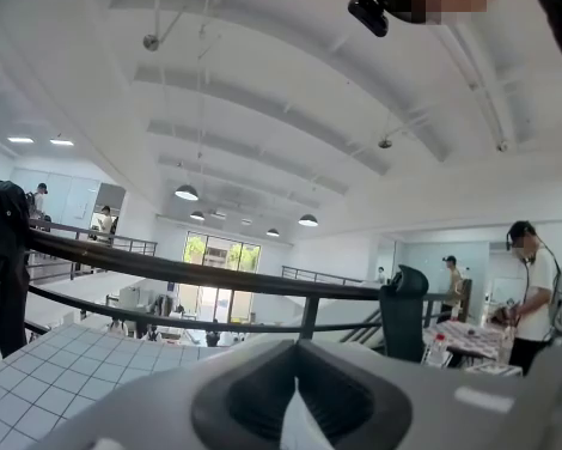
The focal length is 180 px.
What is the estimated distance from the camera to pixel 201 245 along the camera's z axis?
18.466ft

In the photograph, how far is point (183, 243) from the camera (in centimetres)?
550.3

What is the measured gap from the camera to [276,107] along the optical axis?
300.6 centimetres

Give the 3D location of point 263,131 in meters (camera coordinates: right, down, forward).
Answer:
(-0.362, -1.942, 3.586)

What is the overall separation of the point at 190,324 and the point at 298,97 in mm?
3362

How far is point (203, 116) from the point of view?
3.318m

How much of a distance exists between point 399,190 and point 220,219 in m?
5.200

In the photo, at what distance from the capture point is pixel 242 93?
2795mm

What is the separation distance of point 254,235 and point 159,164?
11.712 feet

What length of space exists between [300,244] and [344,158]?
129.88 inches

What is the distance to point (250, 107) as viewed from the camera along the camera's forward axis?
2.876 m

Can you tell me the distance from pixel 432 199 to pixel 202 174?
5.496 metres

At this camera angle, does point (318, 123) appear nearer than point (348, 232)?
Yes

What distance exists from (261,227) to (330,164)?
309.7 cm

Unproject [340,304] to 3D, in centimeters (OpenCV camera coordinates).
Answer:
(88.4, 117.3, 242.6)

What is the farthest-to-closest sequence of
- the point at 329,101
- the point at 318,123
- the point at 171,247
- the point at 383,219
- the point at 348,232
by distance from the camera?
the point at 171,247, the point at 348,232, the point at 383,219, the point at 318,123, the point at 329,101

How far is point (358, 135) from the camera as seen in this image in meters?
3.217

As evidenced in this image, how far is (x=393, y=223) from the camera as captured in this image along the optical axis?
11.428ft

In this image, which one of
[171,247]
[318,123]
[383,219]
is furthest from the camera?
[171,247]

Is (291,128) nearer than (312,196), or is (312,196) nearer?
(291,128)

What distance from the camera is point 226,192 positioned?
5.804 meters

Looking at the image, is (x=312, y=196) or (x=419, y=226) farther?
(x=312, y=196)

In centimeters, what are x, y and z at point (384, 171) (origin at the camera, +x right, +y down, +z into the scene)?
(241.1, -131.8, 388.6)
